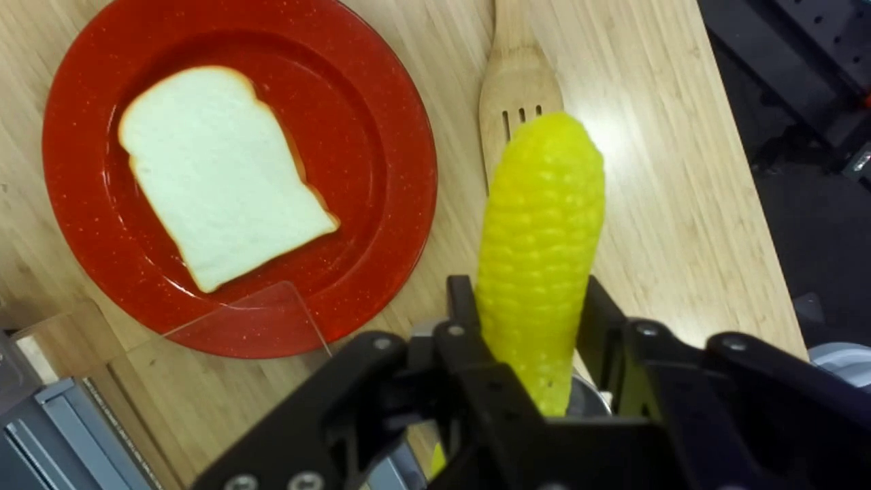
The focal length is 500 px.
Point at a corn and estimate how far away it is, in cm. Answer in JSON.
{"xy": [541, 239], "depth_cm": 13.7}
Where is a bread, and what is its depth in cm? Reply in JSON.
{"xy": [218, 170], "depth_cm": 33.0}
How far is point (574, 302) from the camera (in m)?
0.146
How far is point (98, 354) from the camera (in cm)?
35.3
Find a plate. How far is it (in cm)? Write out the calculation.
Position in the image: (343, 135)
Endpoints: (46, 179), (436, 179)
Size in the image = 436 - 46 = 390 px
Real size: about 25.8 cm
Depth = focal length * real size / size in the image = 500 * 25.8 / 390 = 33.1 cm
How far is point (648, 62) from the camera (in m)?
0.341
